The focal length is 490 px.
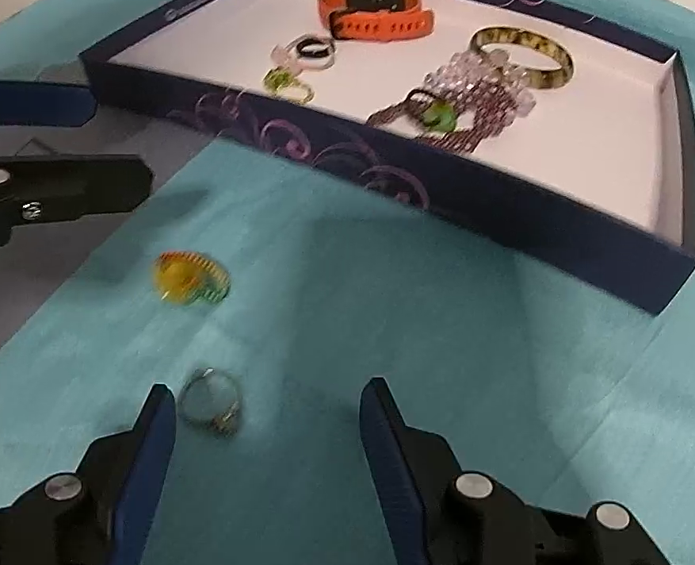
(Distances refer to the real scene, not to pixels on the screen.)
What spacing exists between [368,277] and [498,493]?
92mm

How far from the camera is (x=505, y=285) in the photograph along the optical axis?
0.16 meters

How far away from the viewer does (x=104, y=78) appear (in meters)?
0.22

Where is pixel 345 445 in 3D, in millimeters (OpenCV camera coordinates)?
(0, 43, 124)

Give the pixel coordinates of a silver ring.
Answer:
(211, 399)

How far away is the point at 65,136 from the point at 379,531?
23.7cm

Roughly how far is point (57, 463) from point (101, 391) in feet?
0.09

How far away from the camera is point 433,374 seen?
137mm

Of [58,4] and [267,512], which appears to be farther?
[58,4]

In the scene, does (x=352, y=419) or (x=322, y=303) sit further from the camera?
(x=322, y=303)

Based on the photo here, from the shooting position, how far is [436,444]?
0.309 ft

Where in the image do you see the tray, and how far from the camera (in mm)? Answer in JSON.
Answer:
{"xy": [540, 218], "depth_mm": 148}

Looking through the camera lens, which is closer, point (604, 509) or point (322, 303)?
point (604, 509)

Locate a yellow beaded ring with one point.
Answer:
[189,276]

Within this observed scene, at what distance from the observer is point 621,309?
14.8cm

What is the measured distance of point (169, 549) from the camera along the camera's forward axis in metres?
0.10

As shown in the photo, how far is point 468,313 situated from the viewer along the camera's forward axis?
149mm

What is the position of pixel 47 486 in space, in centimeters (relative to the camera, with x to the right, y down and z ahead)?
(-5.1, 3.6, 6.7)

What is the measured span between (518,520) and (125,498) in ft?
0.22

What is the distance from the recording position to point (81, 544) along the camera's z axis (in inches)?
2.39
